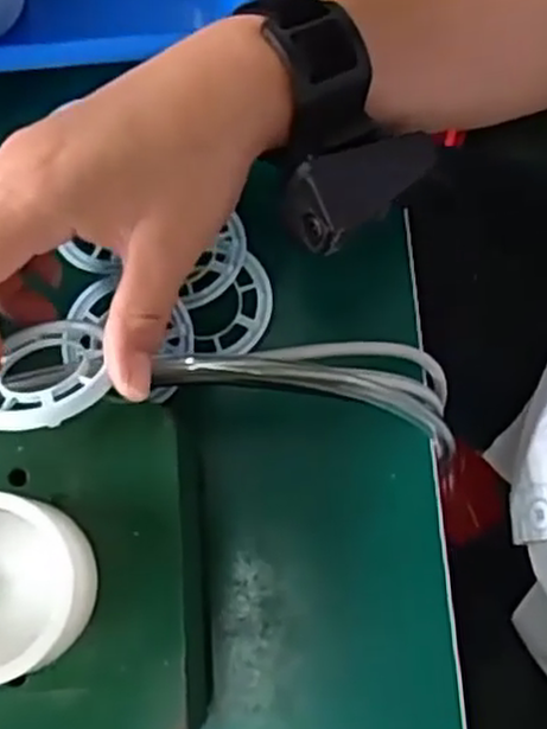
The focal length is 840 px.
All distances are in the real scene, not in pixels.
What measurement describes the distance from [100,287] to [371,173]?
123 millimetres

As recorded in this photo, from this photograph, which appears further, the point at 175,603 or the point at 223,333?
the point at 223,333

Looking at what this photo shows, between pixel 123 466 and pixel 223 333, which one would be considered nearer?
pixel 123 466

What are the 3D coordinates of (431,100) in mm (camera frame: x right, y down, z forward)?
(65, -108, 343)

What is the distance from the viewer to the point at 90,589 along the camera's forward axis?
11.34 inches

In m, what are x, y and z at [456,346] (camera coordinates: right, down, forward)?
(0.132, -0.013, 0.601)

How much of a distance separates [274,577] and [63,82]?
0.240 meters

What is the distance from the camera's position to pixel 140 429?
0.306 meters

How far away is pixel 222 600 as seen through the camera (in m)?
0.337

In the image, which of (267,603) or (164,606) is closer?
(164,606)

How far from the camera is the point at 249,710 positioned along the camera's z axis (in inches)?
12.90

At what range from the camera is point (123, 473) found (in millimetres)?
304

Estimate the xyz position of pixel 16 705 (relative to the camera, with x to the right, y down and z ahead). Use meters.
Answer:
(-0.087, 0.116, 0.288)

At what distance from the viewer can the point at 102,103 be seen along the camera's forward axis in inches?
11.41

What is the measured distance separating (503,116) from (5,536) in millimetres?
279

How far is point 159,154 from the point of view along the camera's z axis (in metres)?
0.283

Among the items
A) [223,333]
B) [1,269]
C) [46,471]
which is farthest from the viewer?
[223,333]

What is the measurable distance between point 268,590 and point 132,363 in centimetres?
11.2

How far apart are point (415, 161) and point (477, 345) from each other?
29.4 centimetres

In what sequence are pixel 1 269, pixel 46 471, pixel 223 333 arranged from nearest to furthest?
1. pixel 1 269
2. pixel 46 471
3. pixel 223 333

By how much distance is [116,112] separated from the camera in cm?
28.8

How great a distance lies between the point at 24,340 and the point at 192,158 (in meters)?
0.097

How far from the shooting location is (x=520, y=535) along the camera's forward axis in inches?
14.86
